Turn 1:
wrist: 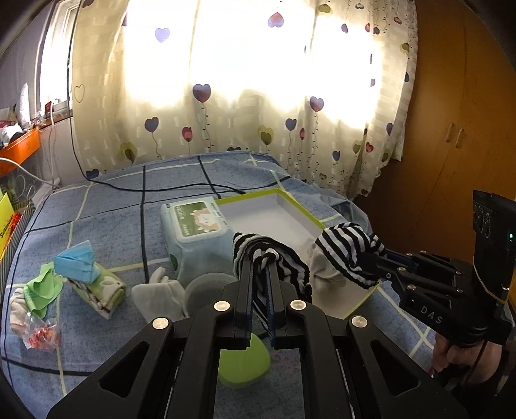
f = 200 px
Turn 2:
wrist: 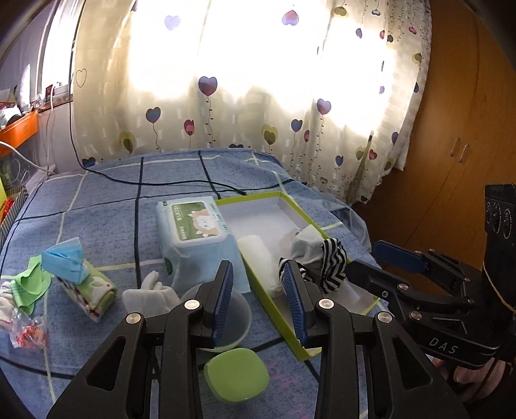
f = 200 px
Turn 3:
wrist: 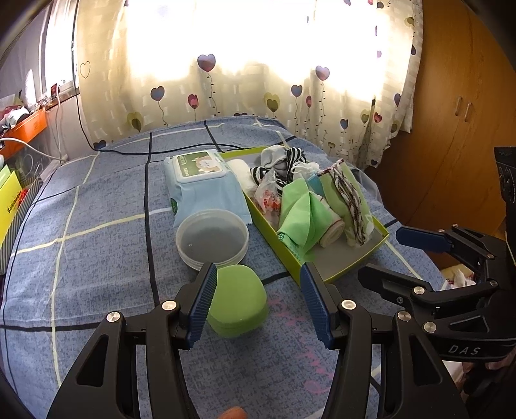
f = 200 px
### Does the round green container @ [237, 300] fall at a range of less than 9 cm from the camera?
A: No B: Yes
A

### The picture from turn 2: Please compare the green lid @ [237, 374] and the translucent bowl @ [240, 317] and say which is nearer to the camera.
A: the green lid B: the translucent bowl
A

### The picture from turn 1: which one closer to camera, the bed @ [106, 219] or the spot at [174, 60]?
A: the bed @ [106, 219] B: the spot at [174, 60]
A

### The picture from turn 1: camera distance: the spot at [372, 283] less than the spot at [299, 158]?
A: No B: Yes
B

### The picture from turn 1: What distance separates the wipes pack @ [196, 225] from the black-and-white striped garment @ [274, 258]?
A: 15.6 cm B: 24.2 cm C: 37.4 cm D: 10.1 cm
A

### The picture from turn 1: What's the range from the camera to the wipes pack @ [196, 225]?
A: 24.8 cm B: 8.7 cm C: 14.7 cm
A

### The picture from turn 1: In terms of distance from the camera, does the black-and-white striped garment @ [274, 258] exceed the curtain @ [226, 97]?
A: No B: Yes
A

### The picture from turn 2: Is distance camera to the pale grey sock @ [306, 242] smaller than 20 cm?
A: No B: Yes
A

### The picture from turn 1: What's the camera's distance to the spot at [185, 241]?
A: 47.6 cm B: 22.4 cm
B

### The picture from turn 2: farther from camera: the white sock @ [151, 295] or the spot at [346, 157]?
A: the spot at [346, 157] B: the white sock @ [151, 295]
A

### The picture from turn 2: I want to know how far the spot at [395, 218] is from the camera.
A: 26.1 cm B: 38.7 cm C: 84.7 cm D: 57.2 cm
C

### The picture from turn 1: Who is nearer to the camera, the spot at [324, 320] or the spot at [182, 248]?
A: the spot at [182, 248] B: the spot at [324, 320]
B

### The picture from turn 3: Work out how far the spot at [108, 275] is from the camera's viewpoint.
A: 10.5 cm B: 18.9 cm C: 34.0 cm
B

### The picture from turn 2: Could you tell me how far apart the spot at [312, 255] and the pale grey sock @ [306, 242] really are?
2.1 cm

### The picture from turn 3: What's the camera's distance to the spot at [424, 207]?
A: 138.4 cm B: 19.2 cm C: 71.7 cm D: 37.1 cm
C

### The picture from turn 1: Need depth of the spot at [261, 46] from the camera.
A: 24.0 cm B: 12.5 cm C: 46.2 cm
C

